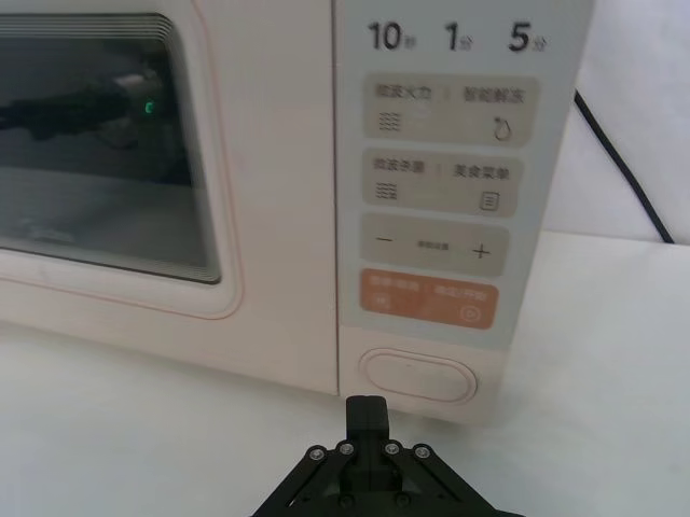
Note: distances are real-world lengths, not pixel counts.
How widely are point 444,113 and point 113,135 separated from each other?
6.00 inches

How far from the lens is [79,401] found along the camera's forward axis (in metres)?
0.254

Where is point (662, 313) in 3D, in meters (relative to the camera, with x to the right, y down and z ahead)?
(0.244, 0.038, 0.327)

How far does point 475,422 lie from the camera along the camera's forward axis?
0.218 meters

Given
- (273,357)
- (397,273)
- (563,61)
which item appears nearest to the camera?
(563,61)

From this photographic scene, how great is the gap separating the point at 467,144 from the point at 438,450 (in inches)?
6.27

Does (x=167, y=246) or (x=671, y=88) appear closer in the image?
(x=167, y=246)

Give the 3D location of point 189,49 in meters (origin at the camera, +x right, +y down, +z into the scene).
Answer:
(-0.062, -0.084, 0.164)

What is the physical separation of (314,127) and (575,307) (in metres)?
0.274

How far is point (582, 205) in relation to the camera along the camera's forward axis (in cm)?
43.9

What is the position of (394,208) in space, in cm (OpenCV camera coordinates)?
(1.8, -2.3, 17.0)

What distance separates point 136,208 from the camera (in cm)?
21.6

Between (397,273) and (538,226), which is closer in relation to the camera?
(538,226)

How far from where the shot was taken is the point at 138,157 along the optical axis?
20.0 centimetres

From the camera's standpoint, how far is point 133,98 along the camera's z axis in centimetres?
18.5

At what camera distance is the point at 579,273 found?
38.1cm

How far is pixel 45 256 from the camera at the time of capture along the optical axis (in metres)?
0.254

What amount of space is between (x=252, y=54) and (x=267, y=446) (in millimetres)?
189

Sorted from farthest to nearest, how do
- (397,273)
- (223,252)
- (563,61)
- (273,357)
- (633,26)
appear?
1. (633,26)
2. (273,357)
3. (223,252)
4. (397,273)
5. (563,61)

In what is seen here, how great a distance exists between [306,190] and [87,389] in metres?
0.200

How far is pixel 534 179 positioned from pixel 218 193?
132 mm

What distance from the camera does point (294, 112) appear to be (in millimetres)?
163

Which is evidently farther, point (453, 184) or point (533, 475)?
point (533, 475)
